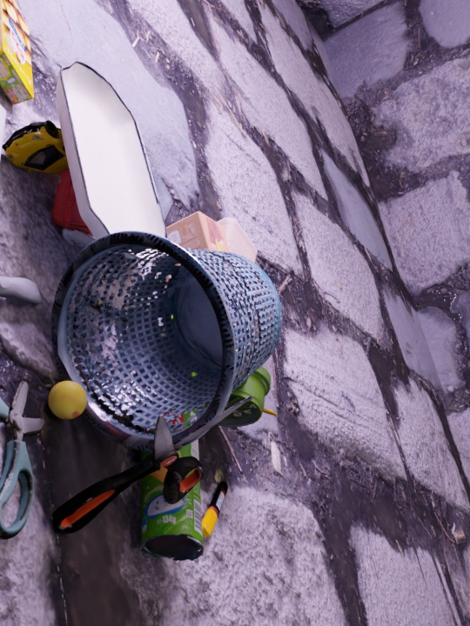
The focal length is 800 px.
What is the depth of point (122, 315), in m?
1.03
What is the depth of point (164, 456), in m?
0.75
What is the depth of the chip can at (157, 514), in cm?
93.1
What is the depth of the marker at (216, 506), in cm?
103.6
